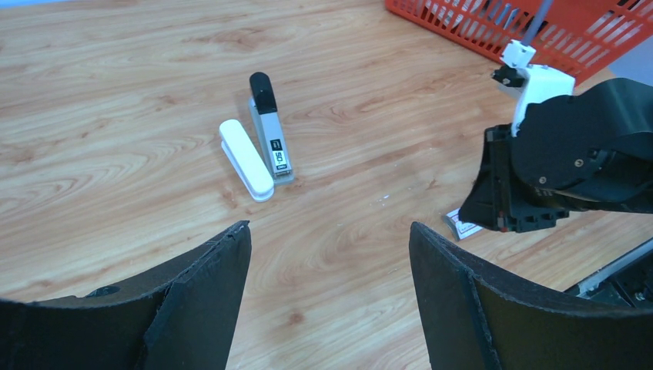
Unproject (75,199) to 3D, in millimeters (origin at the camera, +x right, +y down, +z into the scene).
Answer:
(-310, 13, 396)

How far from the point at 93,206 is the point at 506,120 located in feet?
2.04

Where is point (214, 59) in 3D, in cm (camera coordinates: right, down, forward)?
(-18.6, -20.2, 52.2)

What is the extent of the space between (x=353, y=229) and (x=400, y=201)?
0.265 ft

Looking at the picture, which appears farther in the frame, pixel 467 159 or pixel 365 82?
pixel 365 82

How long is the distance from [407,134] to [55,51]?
53.8 centimetres

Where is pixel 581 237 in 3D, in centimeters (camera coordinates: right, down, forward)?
(36.5, 7.2, 48.3)

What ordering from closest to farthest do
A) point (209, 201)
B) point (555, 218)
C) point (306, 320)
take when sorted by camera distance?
1. point (555, 218)
2. point (306, 320)
3. point (209, 201)

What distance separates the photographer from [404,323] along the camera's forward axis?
39.2cm

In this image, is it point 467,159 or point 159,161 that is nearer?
point 159,161

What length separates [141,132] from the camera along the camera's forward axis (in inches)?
17.62

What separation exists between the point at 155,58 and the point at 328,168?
0.32 metres

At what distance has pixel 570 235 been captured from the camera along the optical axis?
1.582ft

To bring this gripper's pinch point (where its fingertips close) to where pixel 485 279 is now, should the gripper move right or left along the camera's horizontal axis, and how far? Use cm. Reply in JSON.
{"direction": "right", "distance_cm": 4.1}

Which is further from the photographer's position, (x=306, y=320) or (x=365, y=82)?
(x=365, y=82)

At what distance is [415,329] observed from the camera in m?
0.39

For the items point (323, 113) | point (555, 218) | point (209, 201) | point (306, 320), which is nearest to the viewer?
point (555, 218)

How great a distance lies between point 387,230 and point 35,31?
594 mm

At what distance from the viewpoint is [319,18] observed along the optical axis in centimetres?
60.1

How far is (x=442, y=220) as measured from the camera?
1.509 feet

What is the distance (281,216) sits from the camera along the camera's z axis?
0.43 metres

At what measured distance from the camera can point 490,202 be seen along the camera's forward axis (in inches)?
13.37

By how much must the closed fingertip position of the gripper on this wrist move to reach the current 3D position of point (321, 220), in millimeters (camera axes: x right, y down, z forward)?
(-13, 24, 284)

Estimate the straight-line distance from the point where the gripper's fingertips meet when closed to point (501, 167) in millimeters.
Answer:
213

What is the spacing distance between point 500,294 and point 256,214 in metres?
0.37

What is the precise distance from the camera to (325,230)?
0.43 m

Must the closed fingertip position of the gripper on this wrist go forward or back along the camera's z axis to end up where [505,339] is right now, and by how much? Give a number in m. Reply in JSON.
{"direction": "back", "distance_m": 0.081}
